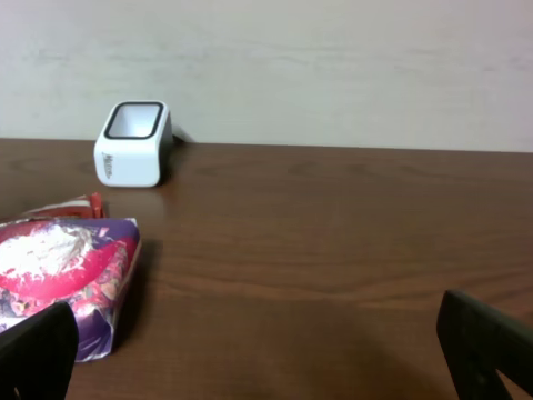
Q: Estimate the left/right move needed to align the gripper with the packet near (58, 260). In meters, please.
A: 0.146 m left
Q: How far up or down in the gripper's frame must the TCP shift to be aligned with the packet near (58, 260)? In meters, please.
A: 0.085 m down
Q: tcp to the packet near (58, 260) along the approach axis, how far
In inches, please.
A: roughly 6.1 in
